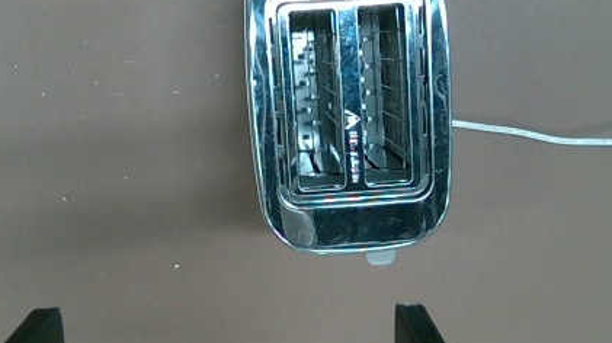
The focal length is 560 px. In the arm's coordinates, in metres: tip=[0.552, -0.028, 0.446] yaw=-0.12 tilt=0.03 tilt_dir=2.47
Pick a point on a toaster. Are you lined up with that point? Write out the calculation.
Toaster: pixel (345, 18)
Going straight down, the gripper lands at: (258, 152)
Error right in the image ≈ 0.066 m
Error up in the image ≈ 0.103 m
Image right, in the arm's axes = (cos(yaw), sin(yaw)) = (cos(-0.12), sin(-0.12)) = (0.993, -0.120)
Image up, in the arm's axes = (-sin(yaw), cos(yaw)) = (0.120, 0.993)
Move = error right * image right + error up * image up = 0.066 * (0.993, -0.120) + 0.103 * (0.120, 0.993) = (0.078, 0.094) m
Target = tip + move = (0.552, -0.028) + (0.078, 0.094) = (0.630, 0.066) m
Length of the move = sqrt(0.078^2 + 0.094^2) = 0.122 m
Lined up (within 0.02 m)? 0.122 >= 0.02, so no
